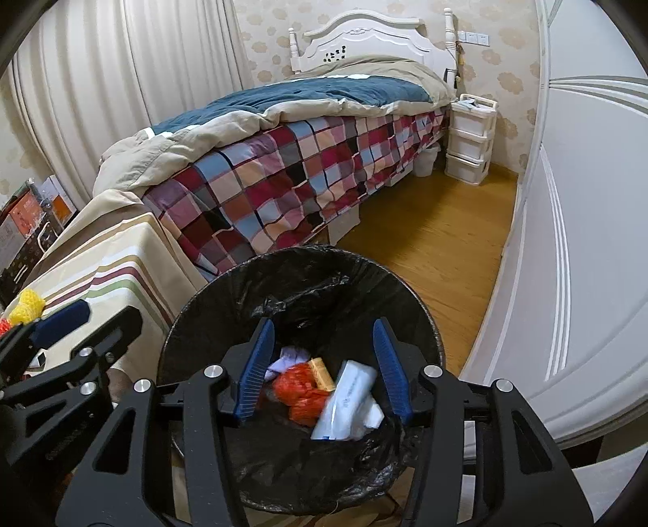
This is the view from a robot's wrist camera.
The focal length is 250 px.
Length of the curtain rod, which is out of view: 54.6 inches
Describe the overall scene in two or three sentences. A robot's black gripper arms with blue pads are positioned over a bin lined with a black plastic bag, which holds a few pieces of crumpled, colourful rubbish. Behind it is a bedroom with a white-framed bed, plaid and blue bedding, a wooden floor and pale curtains. A stack of white plastic drawers stands beside the bed, and a curved white panel fills the right side.
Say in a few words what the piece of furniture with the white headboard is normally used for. Sleeping and resting
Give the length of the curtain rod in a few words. 54.6 inches
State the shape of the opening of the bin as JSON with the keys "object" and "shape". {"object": "bin opening", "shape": "round"}
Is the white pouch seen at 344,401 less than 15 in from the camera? Yes.
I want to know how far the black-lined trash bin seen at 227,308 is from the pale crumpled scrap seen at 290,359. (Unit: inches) Straight line: 4.0 in.
